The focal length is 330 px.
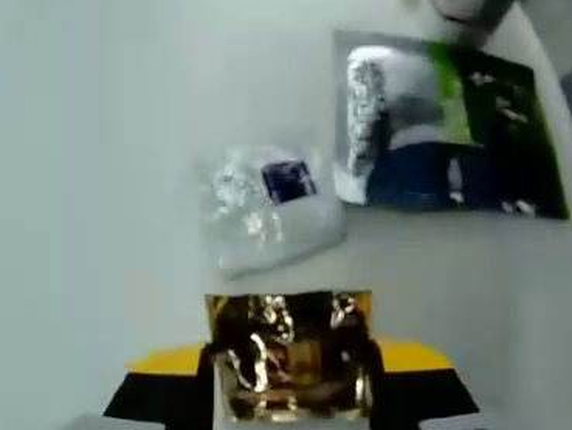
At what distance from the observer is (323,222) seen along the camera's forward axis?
151 millimetres

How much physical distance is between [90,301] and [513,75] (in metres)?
0.299

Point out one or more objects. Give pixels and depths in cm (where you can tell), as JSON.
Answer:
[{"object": "white table", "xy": [31, 132], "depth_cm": 16.6}, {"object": "clear plastic sachet", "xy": [264, 199]}, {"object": "crinkled gold foil sachet", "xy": [289, 354], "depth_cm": 12.2}]

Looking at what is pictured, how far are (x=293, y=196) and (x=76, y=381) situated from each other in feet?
0.481

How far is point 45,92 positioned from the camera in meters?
0.175

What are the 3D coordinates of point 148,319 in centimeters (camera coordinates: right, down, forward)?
(-6.4, 4.9, 13.8)

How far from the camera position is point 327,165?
0.522ft

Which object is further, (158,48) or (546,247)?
(158,48)

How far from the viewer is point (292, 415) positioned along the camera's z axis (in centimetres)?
11.7

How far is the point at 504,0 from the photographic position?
5.33 inches

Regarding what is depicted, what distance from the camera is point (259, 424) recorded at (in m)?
0.126

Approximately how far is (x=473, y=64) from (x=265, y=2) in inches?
5.85

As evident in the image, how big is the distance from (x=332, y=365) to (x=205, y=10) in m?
0.227

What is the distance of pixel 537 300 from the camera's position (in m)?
0.140

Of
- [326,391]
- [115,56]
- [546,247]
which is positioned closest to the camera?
[326,391]

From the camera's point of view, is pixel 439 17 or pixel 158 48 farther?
pixel 158 48

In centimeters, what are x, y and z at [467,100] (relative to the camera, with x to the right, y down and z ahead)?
(11.1, -6.9, 17.0)

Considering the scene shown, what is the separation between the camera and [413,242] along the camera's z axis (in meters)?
0.149
